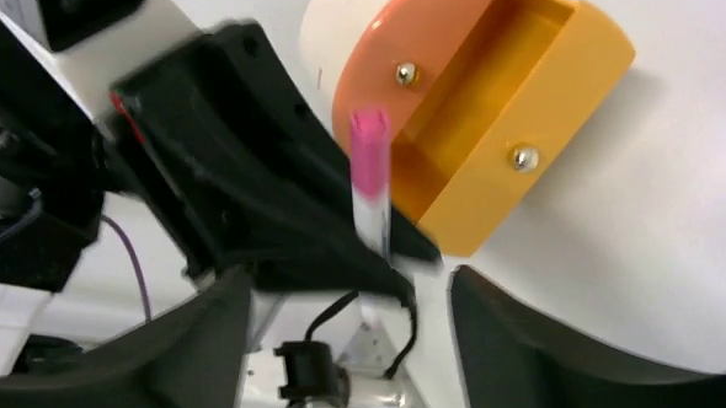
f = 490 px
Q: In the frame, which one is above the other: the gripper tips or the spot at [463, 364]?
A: the gripper tips
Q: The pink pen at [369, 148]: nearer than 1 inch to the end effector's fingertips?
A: no
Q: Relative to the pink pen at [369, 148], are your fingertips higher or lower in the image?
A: lower
